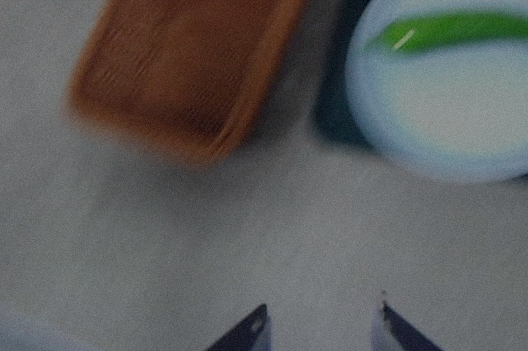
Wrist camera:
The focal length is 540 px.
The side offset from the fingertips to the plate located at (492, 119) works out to 0.125 metres right.
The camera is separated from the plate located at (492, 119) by 0.399 metres.
